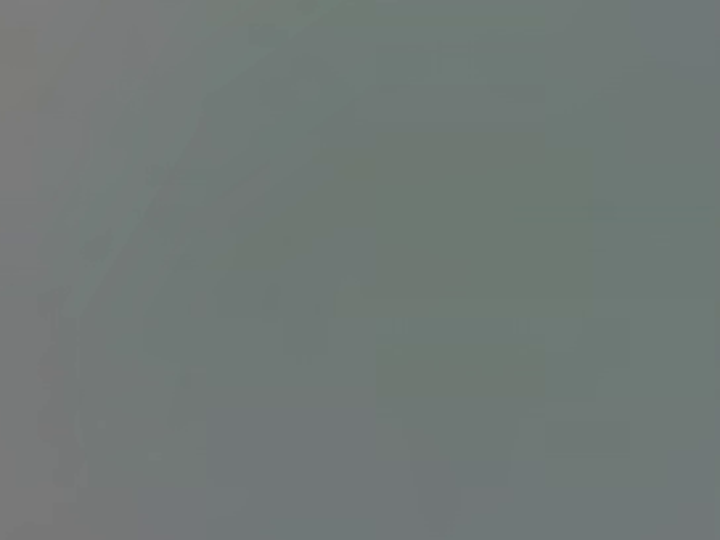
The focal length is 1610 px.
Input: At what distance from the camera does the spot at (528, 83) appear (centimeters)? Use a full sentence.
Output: The spot at (528, 83) is at a depth of 39.5 cm.
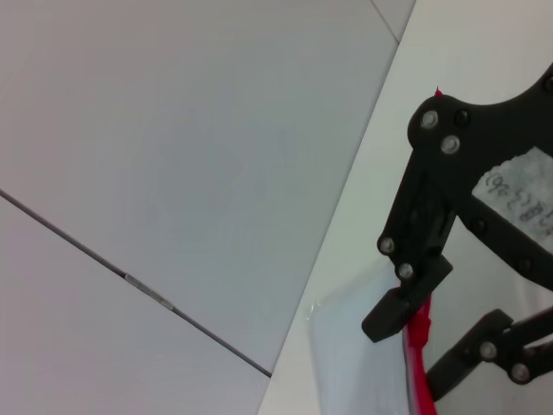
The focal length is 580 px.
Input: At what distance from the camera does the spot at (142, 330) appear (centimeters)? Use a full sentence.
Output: The spot at (142, 330) is at a depth of 38.9 cm.
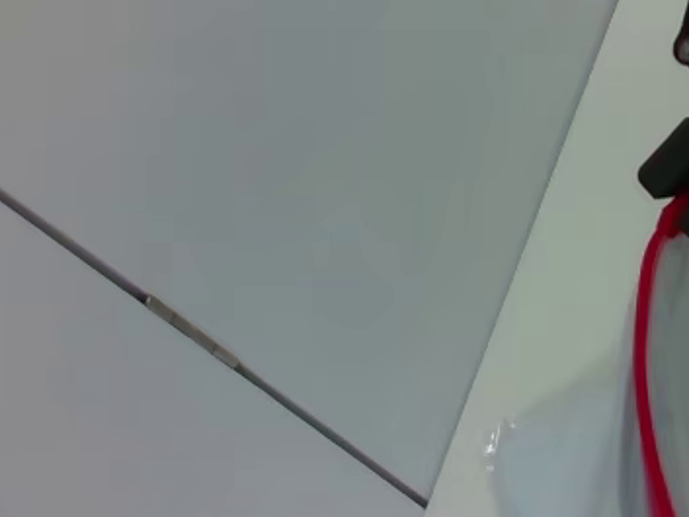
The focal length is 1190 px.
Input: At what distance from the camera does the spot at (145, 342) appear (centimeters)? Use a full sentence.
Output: The spot at (145, 342) is at a depth of 40.6 cm.
